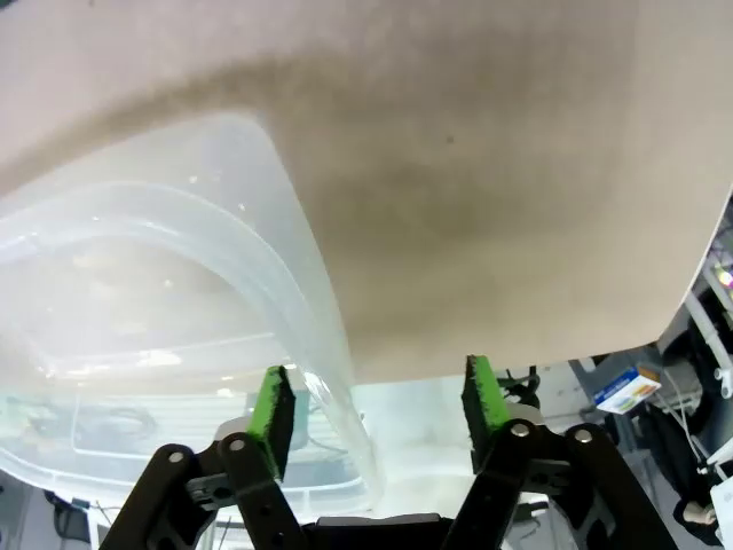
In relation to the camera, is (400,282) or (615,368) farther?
(615,368)

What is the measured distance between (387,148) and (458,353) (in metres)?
0.15

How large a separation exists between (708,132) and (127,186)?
29.1cm

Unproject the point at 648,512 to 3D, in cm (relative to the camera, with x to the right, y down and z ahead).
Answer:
(6.1, 5.0, 6.6)

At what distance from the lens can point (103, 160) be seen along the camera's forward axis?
6.31 inches

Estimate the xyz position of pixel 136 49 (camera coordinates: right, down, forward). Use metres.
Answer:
(-0.090, -0.092, 0.127)

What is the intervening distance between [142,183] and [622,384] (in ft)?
4.81

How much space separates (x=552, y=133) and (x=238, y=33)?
5.29 inches

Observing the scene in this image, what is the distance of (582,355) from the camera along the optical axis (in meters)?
0.28

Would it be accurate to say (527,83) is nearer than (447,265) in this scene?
Yes

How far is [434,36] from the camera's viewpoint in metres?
0.13

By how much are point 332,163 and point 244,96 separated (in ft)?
0.15

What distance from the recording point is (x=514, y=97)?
15.0cm

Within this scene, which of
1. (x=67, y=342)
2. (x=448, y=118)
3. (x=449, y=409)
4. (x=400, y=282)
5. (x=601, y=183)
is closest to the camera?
(x=448, y=118)

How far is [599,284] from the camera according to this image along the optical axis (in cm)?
22.8

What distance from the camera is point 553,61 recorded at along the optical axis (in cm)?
13.8

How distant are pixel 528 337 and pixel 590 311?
0.04 meters

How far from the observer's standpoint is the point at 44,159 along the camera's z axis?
155 mm

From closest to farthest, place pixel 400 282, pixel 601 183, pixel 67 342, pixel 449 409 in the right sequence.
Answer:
pixel 601 183, pixel 400 282, pixel 67 342, pixel 449 409

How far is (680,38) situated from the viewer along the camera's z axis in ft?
0.40

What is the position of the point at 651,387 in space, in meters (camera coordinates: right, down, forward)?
(1.012, 0.370, 1.210)

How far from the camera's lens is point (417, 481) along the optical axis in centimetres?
33.1

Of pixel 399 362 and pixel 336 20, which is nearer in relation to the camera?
pixel 336 20
